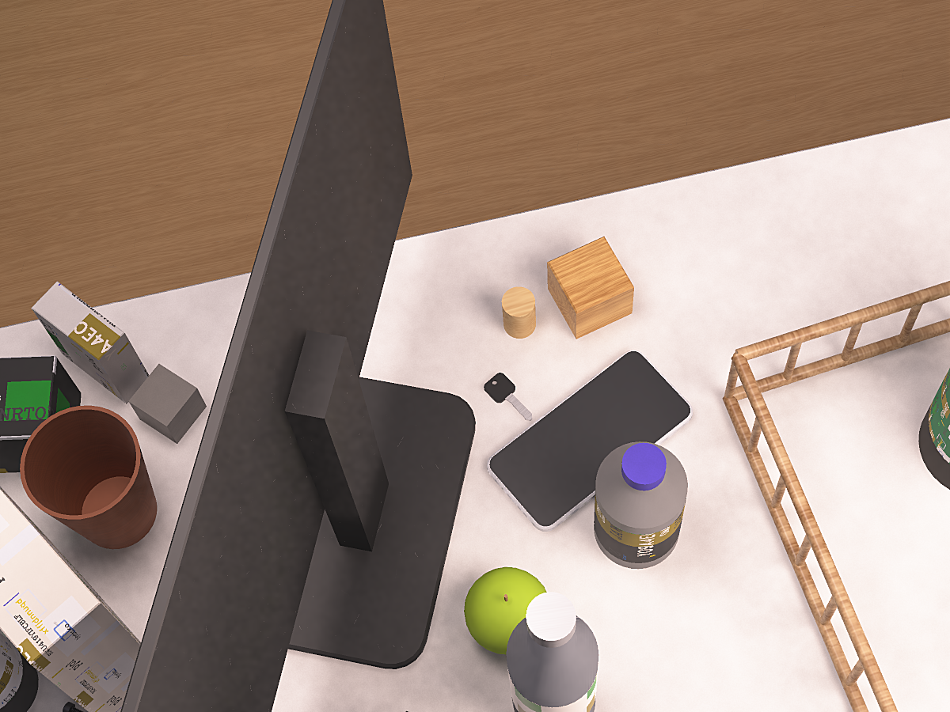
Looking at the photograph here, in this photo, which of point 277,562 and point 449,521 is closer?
point 277,562

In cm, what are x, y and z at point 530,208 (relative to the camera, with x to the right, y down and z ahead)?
(7.9, -21.0, 241.0)

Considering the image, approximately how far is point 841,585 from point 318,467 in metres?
0.37

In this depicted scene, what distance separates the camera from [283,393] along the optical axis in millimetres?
1020

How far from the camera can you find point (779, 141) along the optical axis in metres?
2.43

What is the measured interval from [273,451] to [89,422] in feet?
0.87

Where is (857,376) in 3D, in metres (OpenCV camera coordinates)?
(0.297, 0.016, 1.317)

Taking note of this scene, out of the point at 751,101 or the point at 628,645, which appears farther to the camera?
the point at 751,101

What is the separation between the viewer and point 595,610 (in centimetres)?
125.3

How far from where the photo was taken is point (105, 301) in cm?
238.5

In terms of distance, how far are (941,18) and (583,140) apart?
0.57 m

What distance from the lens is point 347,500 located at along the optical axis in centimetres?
116.4

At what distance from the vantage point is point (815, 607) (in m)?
1.23

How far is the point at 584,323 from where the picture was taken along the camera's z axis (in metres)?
1.32

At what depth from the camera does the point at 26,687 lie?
1225 mm

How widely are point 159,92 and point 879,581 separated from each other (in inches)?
62.43

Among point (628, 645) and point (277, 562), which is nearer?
point (277, 562)
